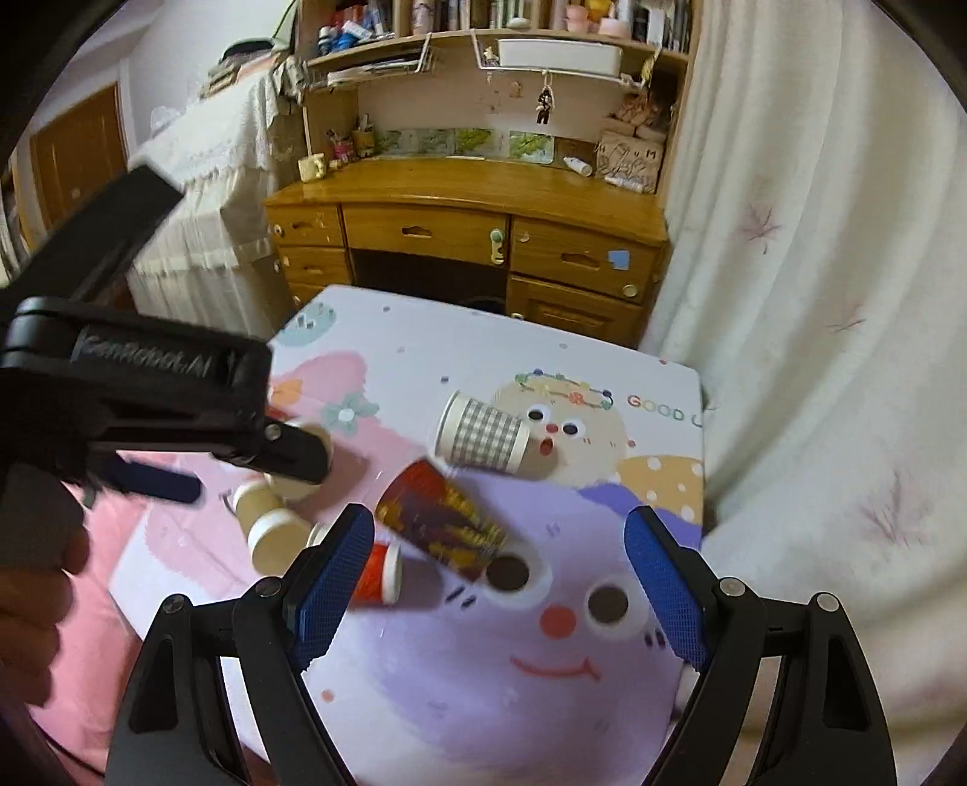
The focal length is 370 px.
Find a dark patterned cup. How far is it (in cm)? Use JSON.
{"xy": [442, 520], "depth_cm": 34.9}
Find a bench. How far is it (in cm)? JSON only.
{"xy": [605, 696], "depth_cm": 28.7}
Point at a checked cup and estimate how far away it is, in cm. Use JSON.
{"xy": [484, 433], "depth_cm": 43.9}
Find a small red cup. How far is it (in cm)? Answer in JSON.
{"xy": [378, 572], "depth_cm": 32.4}
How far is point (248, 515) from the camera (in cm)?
32.6
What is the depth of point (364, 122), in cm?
140.9
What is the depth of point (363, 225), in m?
1.12
